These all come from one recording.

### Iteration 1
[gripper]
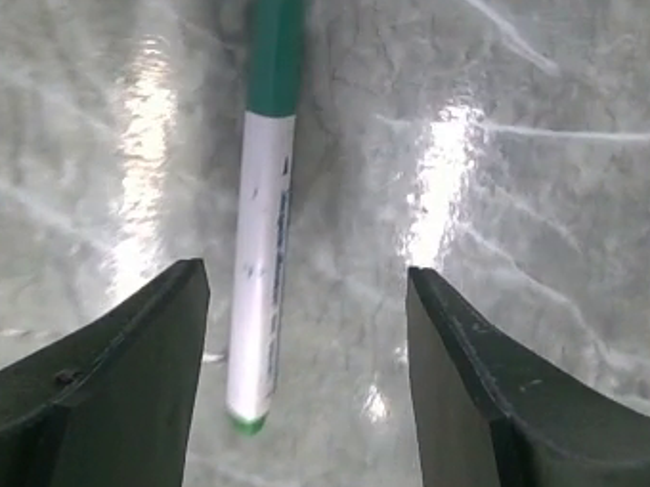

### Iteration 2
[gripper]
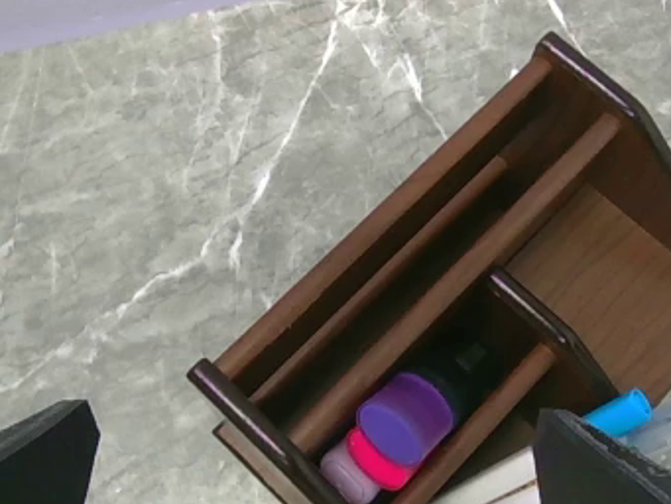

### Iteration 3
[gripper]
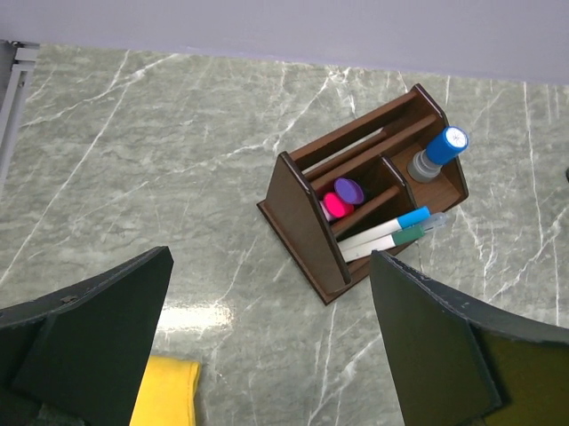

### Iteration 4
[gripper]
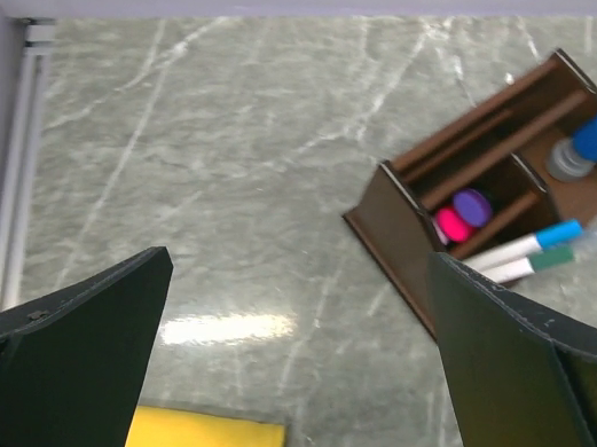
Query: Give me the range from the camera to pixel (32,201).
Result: 42.8 centimeters.
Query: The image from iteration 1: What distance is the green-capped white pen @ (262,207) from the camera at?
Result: 20.3 centimeters.
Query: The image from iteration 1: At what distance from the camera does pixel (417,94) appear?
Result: 19.5 centimeters.
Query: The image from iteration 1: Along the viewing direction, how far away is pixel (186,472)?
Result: 23.3 centimeters.
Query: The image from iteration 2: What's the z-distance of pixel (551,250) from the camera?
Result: 31.9 centimeters.
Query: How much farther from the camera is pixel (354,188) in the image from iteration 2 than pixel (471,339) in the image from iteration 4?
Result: 31.9 centimeters.
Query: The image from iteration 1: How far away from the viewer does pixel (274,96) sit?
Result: 19.0 centimeters.
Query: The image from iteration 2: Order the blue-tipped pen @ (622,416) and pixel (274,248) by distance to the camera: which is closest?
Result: The blue-tipped pen @ (622,416).
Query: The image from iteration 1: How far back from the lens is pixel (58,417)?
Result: 7.6 centimeters.
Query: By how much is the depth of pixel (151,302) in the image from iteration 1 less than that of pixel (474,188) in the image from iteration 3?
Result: 38.8 centimeters.
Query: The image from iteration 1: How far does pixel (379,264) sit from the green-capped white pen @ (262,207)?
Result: 3.7 centimeters.
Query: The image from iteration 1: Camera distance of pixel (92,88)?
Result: 19.0 centimeters.
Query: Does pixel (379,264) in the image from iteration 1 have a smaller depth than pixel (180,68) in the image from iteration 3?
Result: Yep.
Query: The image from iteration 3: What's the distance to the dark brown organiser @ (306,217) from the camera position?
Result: 32.9 centimeters.
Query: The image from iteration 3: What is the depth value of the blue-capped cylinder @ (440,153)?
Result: 34.1 centimeters.
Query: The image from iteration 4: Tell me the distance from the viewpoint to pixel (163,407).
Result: 38.3 centimeters.
